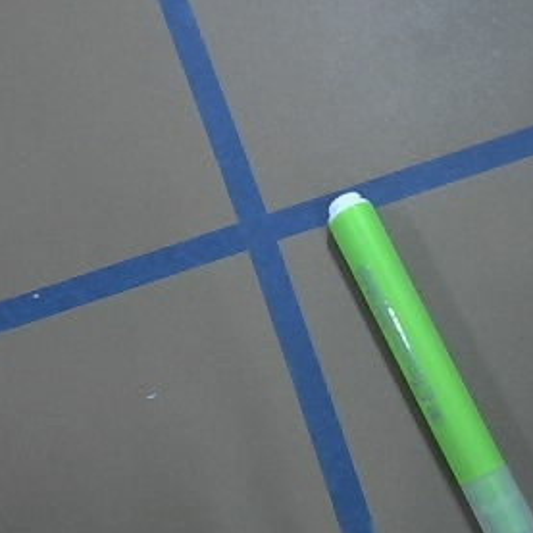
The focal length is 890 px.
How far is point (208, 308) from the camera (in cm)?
29.1
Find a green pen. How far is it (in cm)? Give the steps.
Pixel: (470, 453)
Edges: (419, 403), (461, 381)
Apparent size = √((461 − 419)² + (403 − 381)²) = 47 px
Physical size ≈ 1.5 cm
Depth = focal length × physical size ÷ apparent size = 890 × 1.5 ÷ 47 = 28.4 cm
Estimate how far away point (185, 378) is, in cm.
28.5
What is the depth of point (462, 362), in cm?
28.6
